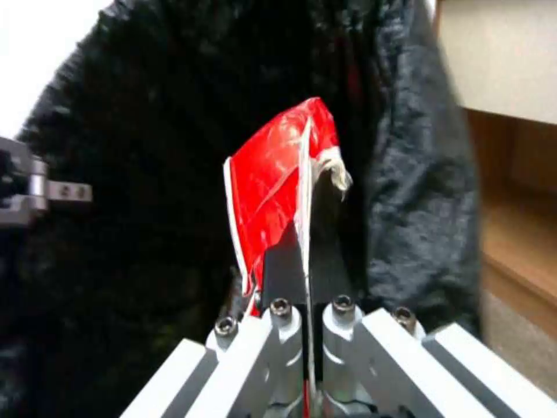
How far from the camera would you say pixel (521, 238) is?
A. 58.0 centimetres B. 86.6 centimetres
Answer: A.
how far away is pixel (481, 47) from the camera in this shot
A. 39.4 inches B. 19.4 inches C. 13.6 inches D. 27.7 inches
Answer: B.
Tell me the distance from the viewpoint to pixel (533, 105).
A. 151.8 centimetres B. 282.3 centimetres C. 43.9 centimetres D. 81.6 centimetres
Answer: C.
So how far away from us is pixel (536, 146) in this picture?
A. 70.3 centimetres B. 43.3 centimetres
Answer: A.
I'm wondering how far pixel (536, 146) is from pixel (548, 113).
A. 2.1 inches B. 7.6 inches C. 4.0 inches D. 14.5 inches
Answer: D.
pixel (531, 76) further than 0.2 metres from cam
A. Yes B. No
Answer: A.
